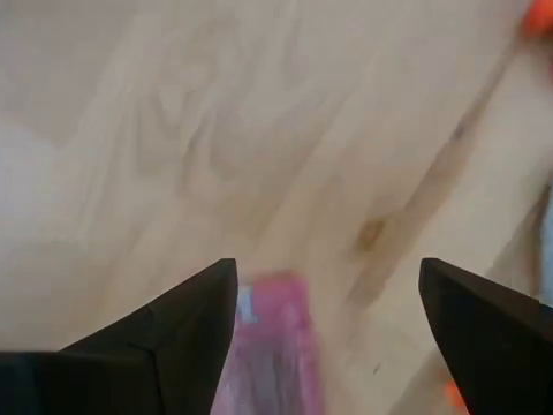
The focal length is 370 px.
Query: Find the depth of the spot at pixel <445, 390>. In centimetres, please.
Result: Approx. 16.9cm.
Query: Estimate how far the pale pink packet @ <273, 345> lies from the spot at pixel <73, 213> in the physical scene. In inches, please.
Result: Approx. 4.3in.
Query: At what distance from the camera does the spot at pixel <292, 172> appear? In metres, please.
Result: Approx. 0.162m.
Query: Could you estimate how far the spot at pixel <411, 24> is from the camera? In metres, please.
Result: Approx. 0.151m.
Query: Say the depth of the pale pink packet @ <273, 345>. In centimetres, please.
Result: Approx. 17.1cm.
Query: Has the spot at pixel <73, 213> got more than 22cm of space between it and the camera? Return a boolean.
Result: False
